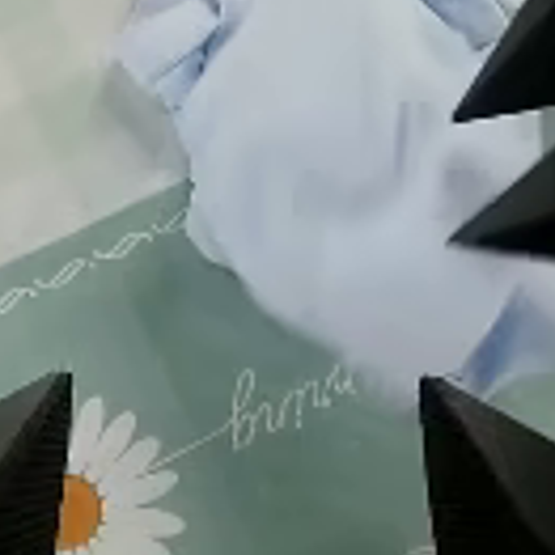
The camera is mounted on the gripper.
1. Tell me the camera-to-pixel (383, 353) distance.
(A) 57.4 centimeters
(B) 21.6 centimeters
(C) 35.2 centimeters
(A) 57.4 centimeters
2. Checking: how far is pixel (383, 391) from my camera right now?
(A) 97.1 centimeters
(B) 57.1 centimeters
(B) 57.1 centimeters
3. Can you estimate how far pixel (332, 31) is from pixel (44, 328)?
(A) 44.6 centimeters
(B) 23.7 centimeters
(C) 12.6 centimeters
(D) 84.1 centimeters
(B) 23.7 centimeters
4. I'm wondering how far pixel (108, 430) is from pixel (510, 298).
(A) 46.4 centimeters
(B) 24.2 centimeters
(B) 24.2 centimeters
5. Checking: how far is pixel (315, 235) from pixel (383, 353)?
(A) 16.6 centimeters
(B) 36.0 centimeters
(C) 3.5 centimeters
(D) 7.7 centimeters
(D) 7.7 centimeters
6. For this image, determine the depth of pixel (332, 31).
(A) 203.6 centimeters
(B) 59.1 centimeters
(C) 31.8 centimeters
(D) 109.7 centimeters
(B) 59.1 centimeters
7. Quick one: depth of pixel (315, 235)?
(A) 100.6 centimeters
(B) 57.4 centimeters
(B) 57.4 centimeters
